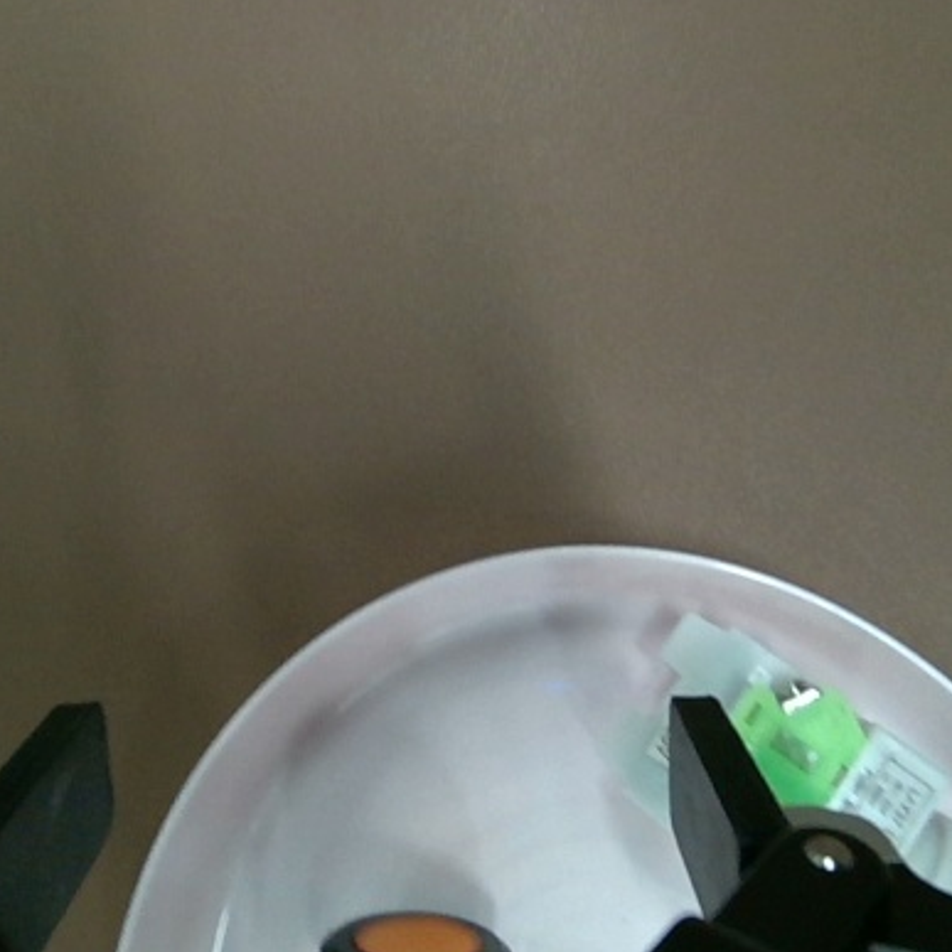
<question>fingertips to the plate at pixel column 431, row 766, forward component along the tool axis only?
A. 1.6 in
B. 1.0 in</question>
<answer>B</answer>
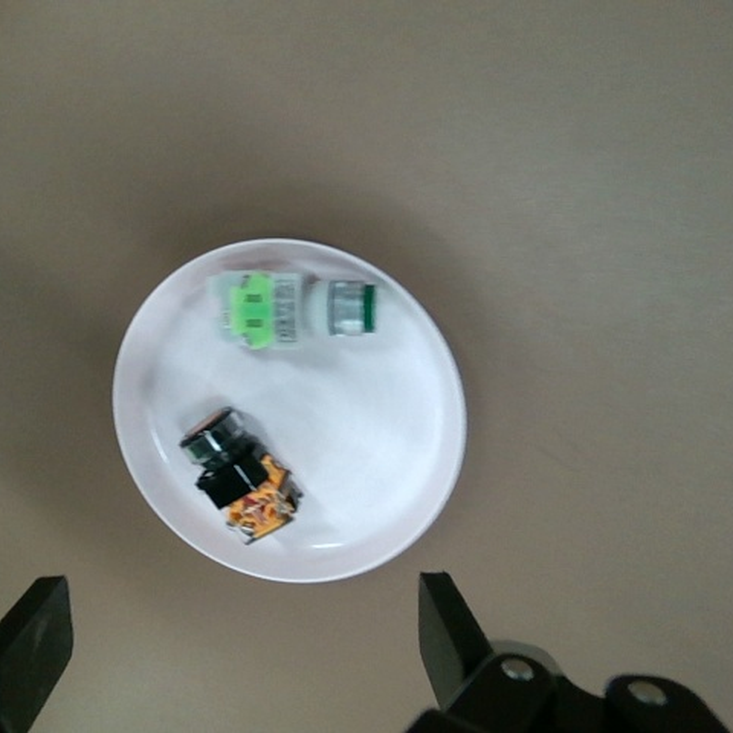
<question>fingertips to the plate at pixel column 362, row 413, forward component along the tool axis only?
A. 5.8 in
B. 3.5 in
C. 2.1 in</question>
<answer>A</answer>
